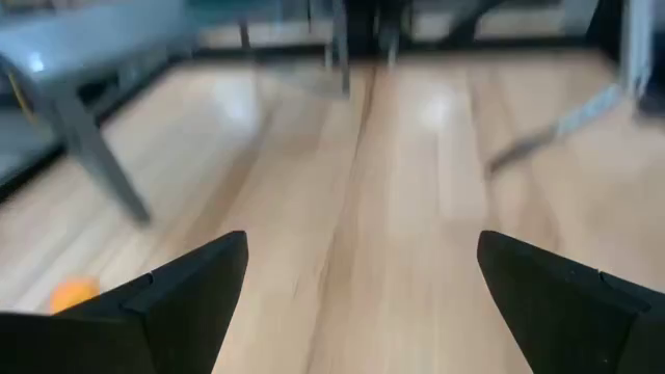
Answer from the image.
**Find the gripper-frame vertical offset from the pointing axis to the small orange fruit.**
10.0 centimetres down in the tool frame.

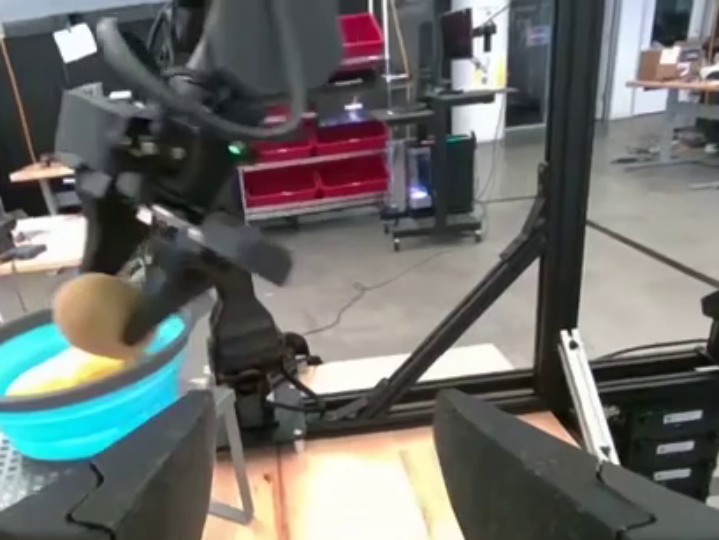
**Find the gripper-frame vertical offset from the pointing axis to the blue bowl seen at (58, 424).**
15.0 centimetres down in the tool frame.

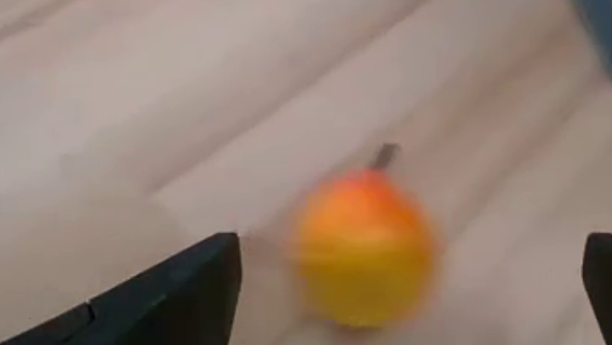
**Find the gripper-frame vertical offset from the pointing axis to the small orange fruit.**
0.2 centimetres up in the tool frame.

